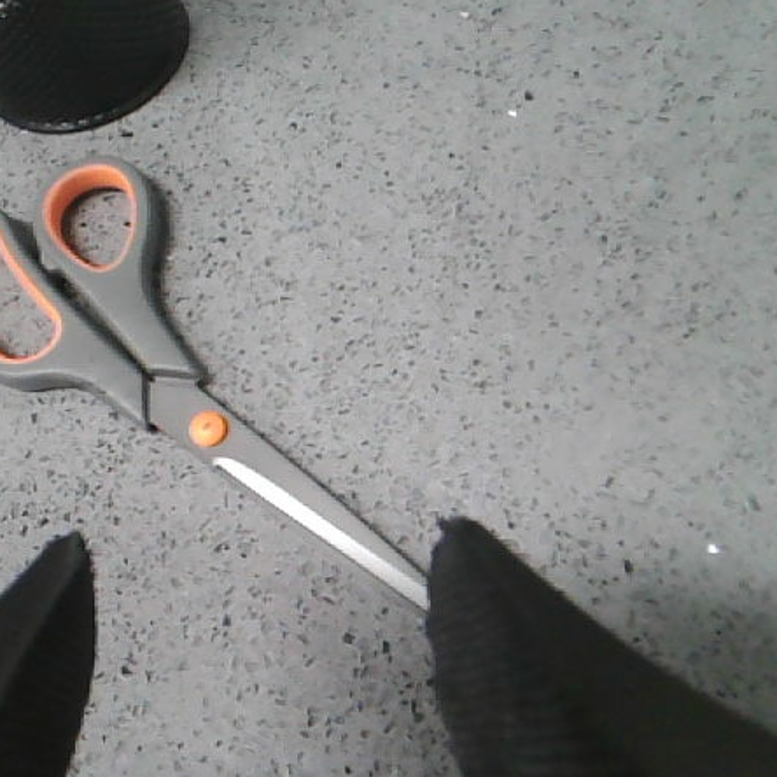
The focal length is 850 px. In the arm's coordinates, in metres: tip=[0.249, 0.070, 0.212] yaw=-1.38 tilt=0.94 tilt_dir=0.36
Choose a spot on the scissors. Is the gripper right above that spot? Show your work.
Scissors: at (114, 345)
Where the gripper would land: (370, 714)
Offset right in the picture ≈ -0.064 m
Offset up in the picture ≈ 0.104 m
Picture right, in the arm's axes = (cos(yaw), sin(yaw)) = (cos(-1.38), sin(-1.38)) = (0.190, -0.982)
Picture up, in the arm's axes = (-sin(yaw), cos(yaw)) = (0.982, 0.190)
Move = offset right × picture right + offset up × picture up = -0.064 × (0.190, -0.982) + 0.104 × (0.982, 0.190) = (0.090, 0.083) m
Goal = tip + move = (0.249, 0.070) + (0.090, 0.083) = (0.339, 0.153) m
Distance to move = √(0.090² + 0.083²) = 0.122 m
Lined up (within 0.02 m)? 0.122 ≥ 0.02, so no
